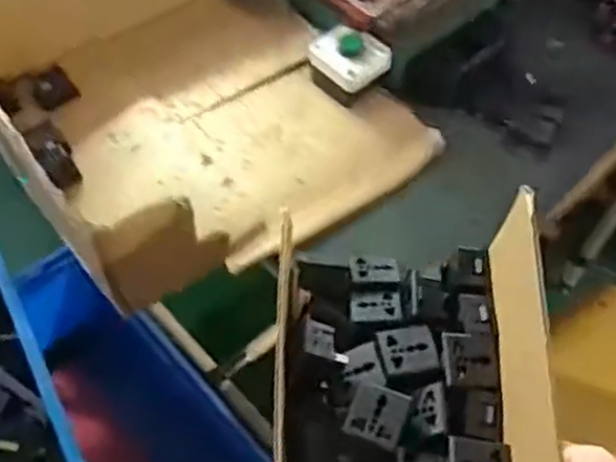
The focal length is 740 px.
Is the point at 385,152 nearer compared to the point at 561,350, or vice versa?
the point at 385,152

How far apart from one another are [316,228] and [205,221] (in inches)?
4.47

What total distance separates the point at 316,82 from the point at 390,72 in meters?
0.085

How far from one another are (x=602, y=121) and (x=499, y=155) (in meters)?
0.129

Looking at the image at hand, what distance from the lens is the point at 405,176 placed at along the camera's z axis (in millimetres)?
802

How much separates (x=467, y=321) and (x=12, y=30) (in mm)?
592

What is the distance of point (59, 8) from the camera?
84.1cm

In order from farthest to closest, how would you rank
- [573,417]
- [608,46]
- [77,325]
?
[77,325]
[573,417]
[608,46]

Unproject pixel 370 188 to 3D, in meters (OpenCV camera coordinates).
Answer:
(0.066, -0.046, 0.789)

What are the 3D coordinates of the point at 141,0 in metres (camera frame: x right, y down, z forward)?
(-0.198, -0.275, 0.891)

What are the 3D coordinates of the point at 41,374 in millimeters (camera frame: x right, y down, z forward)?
(-308, 166, 863)

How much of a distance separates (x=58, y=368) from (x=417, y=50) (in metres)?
0.882

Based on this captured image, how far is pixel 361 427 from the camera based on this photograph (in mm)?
504

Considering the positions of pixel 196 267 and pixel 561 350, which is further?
pixel 561 350

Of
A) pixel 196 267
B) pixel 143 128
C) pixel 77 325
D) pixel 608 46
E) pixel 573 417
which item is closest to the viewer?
pixel 196 267

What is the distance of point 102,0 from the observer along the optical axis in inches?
34.11

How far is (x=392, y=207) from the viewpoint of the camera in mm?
817

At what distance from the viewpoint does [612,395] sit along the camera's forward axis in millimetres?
1009

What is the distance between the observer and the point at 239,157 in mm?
791

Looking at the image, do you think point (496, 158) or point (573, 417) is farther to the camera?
point (573, 417)

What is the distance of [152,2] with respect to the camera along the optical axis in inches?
35.36

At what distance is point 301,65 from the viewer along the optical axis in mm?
872

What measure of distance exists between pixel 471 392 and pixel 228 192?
13.57 inches
